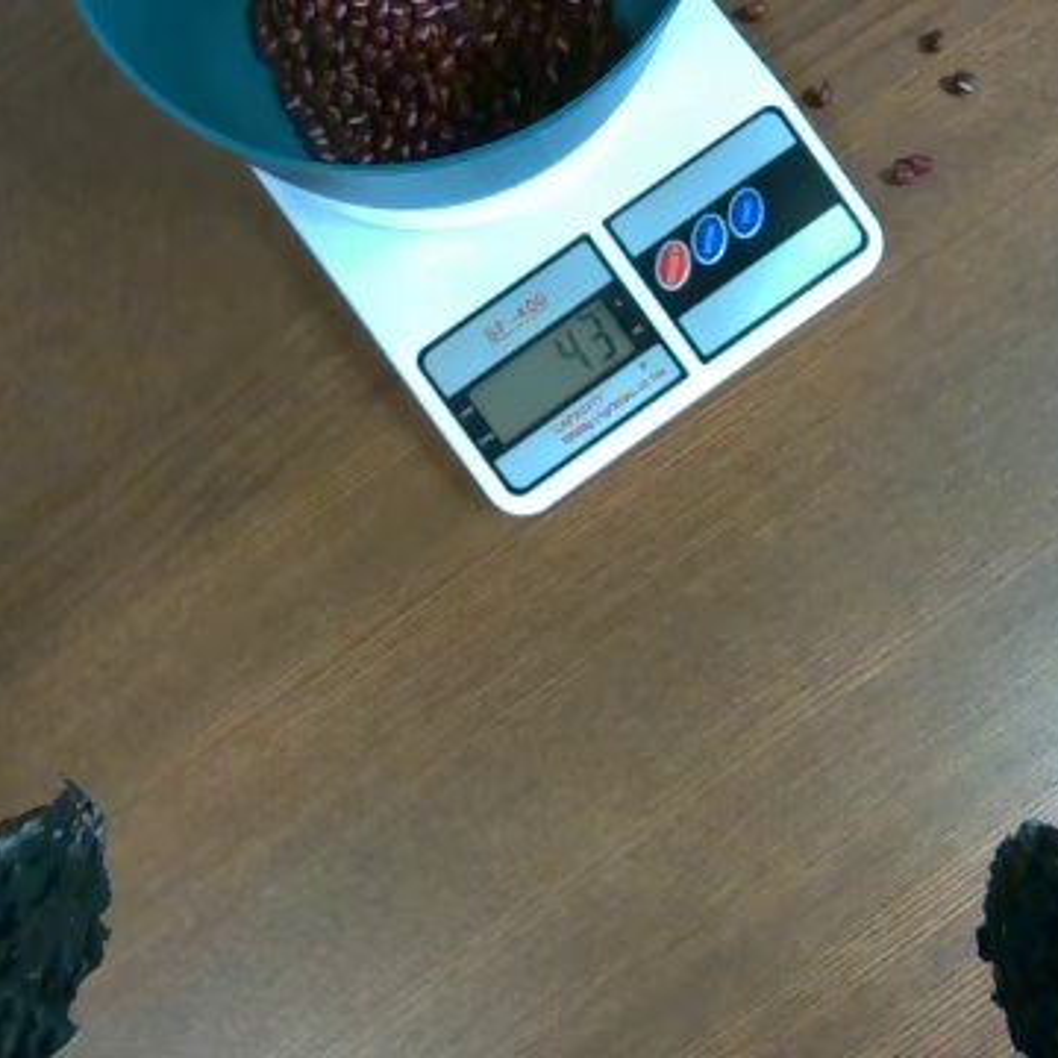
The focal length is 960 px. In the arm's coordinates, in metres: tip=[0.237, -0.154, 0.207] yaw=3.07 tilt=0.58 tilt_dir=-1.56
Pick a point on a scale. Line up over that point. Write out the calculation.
Scale: pixel (571, 298)
Going straight down, the gripper lands at: (593, 714)
Gap right in the image ≈ -0.007 m
Gap up in the image ≈ 0.131 m
Image right, in the arm's axes = (cos(yaw), sin(yaw)) = (cos(3.07), sin(3.07)) = (-0.997, 0.072)
Image up, in the arm's axes = (-sin(yaw), cos(yaw)) = (-0.072, -0.997)
Move = gap right × image right + gap up × image up = -0.007 × (-0.997, 0.072) + 0.131 × (-0.072, -0.997) = (-0.002, -0.131) m
Goal = tip + move = (0.237, -0.154) + (-0.002, -0.131) = (0.235, -0.285) m
Distance to move = √((-0.002)² + (-0.131)²) = 0.131 m
Lined up already (within 0.02 m)? 0.131 ≥ 0.02, so no
